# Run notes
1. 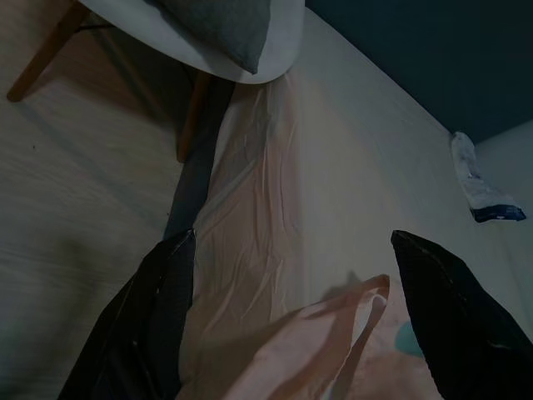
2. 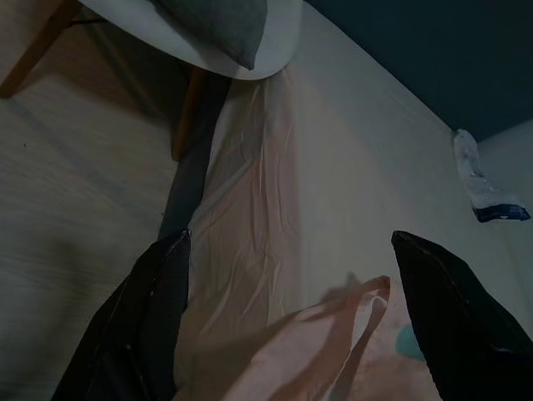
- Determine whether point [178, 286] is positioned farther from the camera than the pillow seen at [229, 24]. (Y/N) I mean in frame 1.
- N
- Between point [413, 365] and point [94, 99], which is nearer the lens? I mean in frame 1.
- Should be point [413, 365].
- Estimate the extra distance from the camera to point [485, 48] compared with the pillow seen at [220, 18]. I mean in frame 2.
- That's about 44.9 centimeters.
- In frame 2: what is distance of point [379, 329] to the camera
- It's roughly 37.4 centimeters from the lens.
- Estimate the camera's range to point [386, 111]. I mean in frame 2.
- 84.5 centimeters, roughly.
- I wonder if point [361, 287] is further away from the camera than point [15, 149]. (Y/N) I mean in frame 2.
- N
